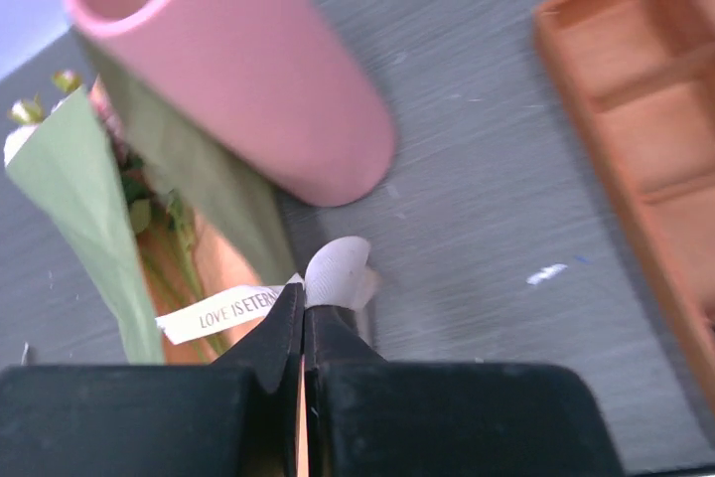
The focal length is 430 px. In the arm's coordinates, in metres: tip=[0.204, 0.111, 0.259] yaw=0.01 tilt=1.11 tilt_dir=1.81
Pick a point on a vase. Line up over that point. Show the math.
Vase: at (247, 64)
Going straight down, the gripper lands at: (426, 314)
Gap right in the picture ≈ -0.048 m
Gap up in the picture ≈ 0.122 m
Picture right, in the arm's axes = (cos(yaw), sin(yaw)) = (cos(0.01), sin(0.01)) = (1.000, 0.010)
Picture up, in the arm's axes = (-sin(yaw), cos(yaw)) = (-0.010, 1.000)
Move = gap right * picture right + gap up * picture up = -0.048 * (1.000, 0.010) + 0.122 * (-0.010, 1.000) = (-0.049, 0.122) m
Goal = tip + move = (0.204, 0.111) + (-0.049, 0.122) = (0.155, 0.233) m
Length of the move = sqrt((-0.049)^2 + 0.122^2) = 0.131 m
Already lined up (within 0.02 m)? 0.131 >= 0.02, so no
